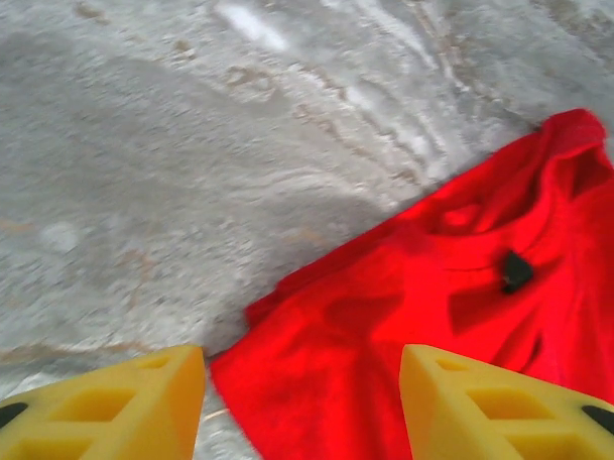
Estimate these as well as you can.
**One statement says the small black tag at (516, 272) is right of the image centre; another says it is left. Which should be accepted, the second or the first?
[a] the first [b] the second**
[a]

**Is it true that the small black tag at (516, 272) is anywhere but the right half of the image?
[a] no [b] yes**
[a]

